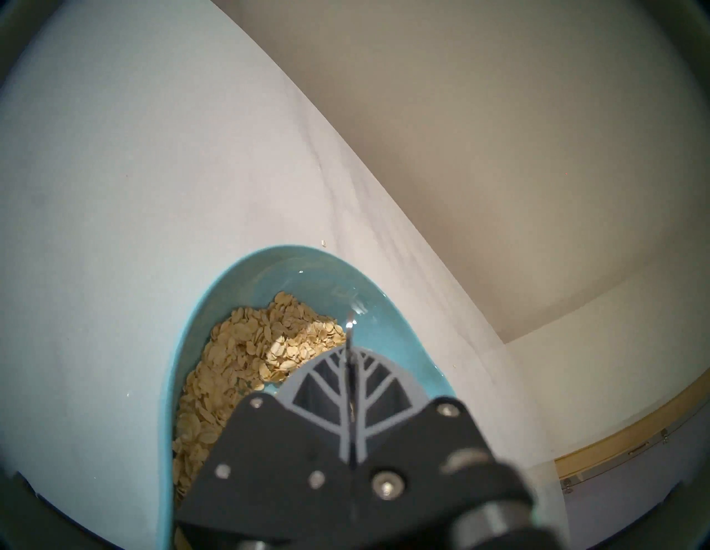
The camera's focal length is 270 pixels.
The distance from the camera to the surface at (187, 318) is 13.4 cm.
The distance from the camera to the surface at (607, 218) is 87.7 cm.
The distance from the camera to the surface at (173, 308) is 13.1 cm.
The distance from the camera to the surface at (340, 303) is 20.7 cm.
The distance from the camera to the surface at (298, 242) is 25.9 cm.
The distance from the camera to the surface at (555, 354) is 110.9 cm.
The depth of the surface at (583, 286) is 107.3 cm.
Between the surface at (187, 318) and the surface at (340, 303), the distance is 10.7 cm.
